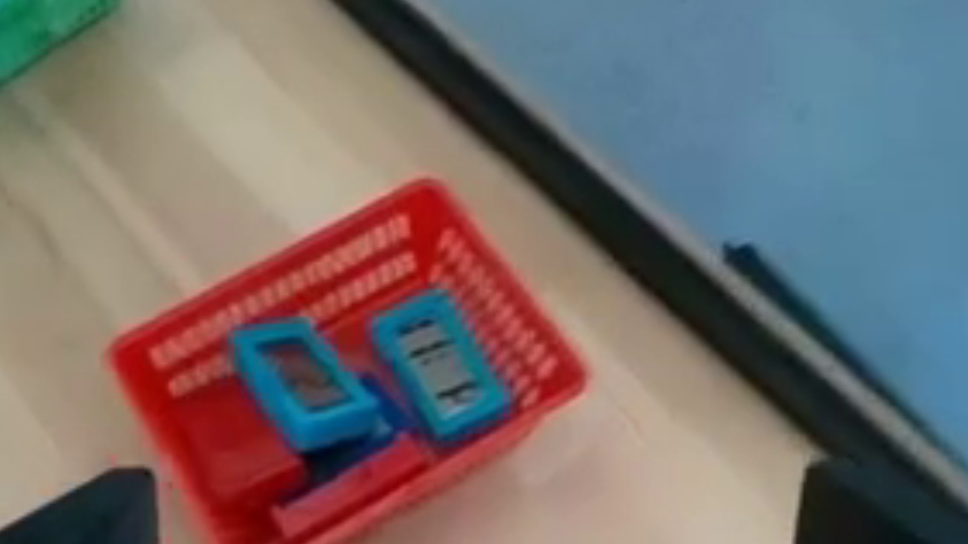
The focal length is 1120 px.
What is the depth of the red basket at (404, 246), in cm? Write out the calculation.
Real span: about 15.1 cm
Opposite edges: (175, 474), (517, 280)
Span in pixels = sqrt((517 - 175)^2 + (474 - 280)^2) = 393 px
Depth = focal length * real span / span in pixels = 1120 * 15.1 / 393 = 43.0 cm
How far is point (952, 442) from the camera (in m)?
1.346
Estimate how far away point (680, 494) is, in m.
0.455
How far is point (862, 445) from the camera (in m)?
0.448
